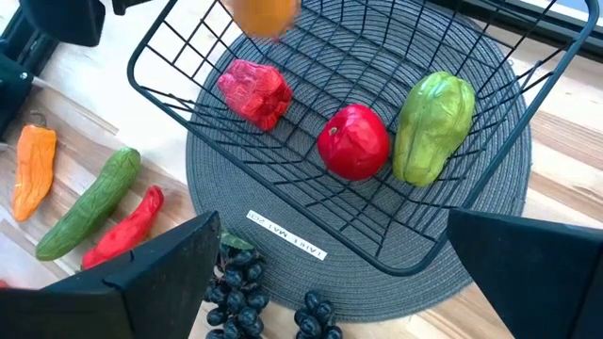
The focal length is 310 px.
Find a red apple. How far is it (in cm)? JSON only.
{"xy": [352, 142], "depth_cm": 26.7}
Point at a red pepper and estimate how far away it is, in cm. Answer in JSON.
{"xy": [252, 85], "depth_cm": 30.6}
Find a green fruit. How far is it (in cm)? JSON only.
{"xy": [436, 113], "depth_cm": 25.6}
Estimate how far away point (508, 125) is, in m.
0.307
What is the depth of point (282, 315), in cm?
32.3
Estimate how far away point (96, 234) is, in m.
0.381
